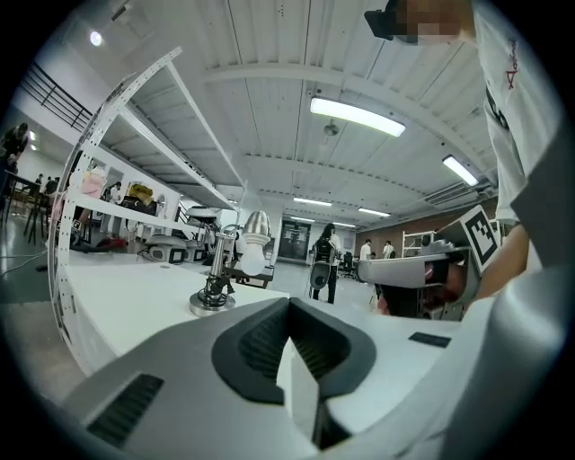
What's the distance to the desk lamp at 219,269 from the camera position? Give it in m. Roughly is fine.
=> 0.38 m
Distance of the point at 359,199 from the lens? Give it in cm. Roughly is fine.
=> 394 cm
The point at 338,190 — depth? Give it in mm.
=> 3713 mm
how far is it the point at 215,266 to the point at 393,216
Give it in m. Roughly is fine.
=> 6.06 m
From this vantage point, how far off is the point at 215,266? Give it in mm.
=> 376 mm
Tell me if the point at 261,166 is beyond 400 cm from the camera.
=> no
